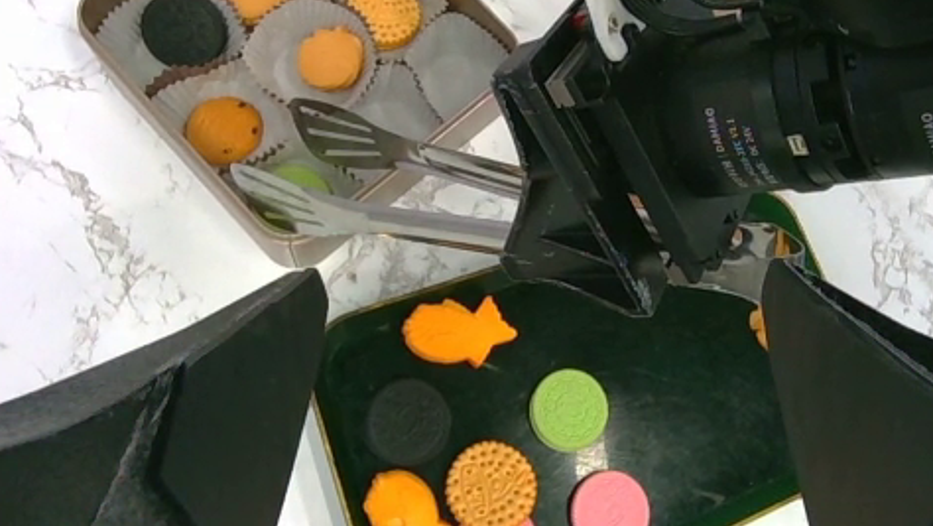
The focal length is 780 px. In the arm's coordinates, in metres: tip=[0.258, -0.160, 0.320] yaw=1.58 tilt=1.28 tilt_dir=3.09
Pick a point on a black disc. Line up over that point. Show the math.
Black disc: pixel (408, 418)
Going straight down, the gripper lands at: (432, 430)
Error right in the image ≈ -0.013 m
Error up in the image ≈ 0.005 m
Image right, in the arm's axes = (cos(yaw), sin(yaw)) = (cos(1.58), sin(1.58)) = (-0.009, 1.000)
Image up, in the arm's axes = (-sin(yaw), cos(yaw)) = (-1.000, -0.009)
Move = error right × image right + error up × image up = -0.013 × (-0.009, 1.000) + 0.005 × (-1.000, -0.009) = (-0.005, -0.013) m
Target = tip + move = (0.258, -0.160) + (-0.005, -0.013) = (0.253, -0.173) m
Length of the move = √((-0.005)² + (-0.013)²) = 0.014 m
Lined up already (within 0.02 m)? 0.014 < 0.02, so yes
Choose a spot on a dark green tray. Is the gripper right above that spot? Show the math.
Dark green tray: pixel (684, 375)
Going straight down, the gripper lands at: (432, 430)
Error right in the image ≈ 0.150 m
Error up in the image ≈ 0.036 m
Image right, in the arm's axes = (cos(yaw), sin(yaw)) = (cos(1.58), sin(1.58)) = (-0.009, 1.000)
Image up, in the arm's axes = (-sin(yaw), cos(yaw)) = (-1.000, -0.009)
Move = error right × image right + error up × image up = 0.150 × (-0.009, 1.000) + 0.036 × (-1.000, -0.009) = (-0.037, 0.150) m
Target = tip + move = (0.258, -0.160) + (-0.037, 0.150) = (0.221, -0.010) m
Length of the move = √((-0.037)² + 0.150²) = 0.154 m
Lined up (within 0.02 m)? 0.154 ≥ 0.02, so no
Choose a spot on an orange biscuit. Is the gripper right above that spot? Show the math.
Orange biscuit: pixel (390, 10)
Going straight down, the gripper lands at: (432, 430)
Error right in the image ≈ -0.041 m
Error up in the image ≈ 0.256 m
Image right, in the arm's axes = (cos(yaw), sin(yaw)) = (cos(1.58), sin(1.58)) = (-0.009, 1.000)
Image up, in the arm's axes = (-sin(yaw), cos(yaw)) = (-1.000, -0.009)
Move = error right × image right + error up × image up = -0.041 × (-0.009, 1.000) + 0.256 × (-1.000, -0.009) = (-0.256, -0.043) m
Target = tip + move = (0.258, -0.160) + (-0.256, -0.043) = (0.002, -0.203) m
Length of the move = √((-0.256)² + (-0.043)²) = 0.260 m
Lined up (within 0.02 m)? 0.260 ≥ 0.02, so no
